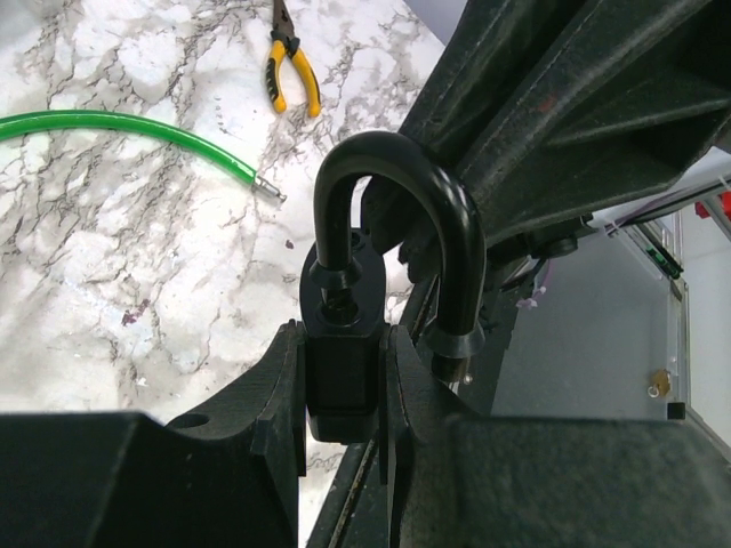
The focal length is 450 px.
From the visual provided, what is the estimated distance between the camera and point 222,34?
1.460ft

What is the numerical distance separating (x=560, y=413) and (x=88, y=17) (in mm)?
657

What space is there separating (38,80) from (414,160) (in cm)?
37.9

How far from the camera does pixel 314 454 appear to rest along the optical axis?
37.7cm

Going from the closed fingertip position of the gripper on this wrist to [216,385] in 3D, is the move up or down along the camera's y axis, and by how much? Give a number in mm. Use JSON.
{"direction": "down", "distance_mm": 63}

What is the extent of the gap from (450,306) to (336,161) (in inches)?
1.61

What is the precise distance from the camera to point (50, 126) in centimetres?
32.7

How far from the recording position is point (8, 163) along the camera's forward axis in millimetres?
308

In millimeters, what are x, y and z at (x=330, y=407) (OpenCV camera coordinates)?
(-12, 38, 134)

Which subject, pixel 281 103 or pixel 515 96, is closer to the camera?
pixel 515 96

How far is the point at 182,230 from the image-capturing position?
366 millimetres

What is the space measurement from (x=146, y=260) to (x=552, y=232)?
1.264 ft

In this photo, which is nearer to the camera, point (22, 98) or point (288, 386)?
point (288, 386)

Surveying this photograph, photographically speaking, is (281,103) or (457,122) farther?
(281,103)

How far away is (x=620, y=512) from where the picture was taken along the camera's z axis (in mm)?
30

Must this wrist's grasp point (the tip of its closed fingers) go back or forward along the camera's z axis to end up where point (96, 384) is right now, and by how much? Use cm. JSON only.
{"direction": "forward", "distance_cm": 15.2}

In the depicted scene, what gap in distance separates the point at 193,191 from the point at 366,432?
0.31m

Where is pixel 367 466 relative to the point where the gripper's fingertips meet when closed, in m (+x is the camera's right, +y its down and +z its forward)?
(0.005, 0.151, 0.257)

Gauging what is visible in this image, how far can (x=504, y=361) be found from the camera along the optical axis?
54.5 cm

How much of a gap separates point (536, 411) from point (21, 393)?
51.5 centimetres

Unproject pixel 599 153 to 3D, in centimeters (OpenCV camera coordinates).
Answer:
(5.4, -3.0, 10.5)

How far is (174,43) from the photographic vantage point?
411 millimetres

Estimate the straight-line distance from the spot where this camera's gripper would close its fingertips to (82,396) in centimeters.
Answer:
24.2

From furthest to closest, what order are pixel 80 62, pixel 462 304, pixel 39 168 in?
1. pixel 80 62
2. pixel 39 168
3. pixel 462 304

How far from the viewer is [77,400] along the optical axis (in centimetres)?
29.3

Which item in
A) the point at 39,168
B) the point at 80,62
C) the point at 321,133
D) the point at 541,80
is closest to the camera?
the point at 541,80

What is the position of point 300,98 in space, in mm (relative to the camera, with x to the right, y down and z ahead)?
(-74, -195, 481)
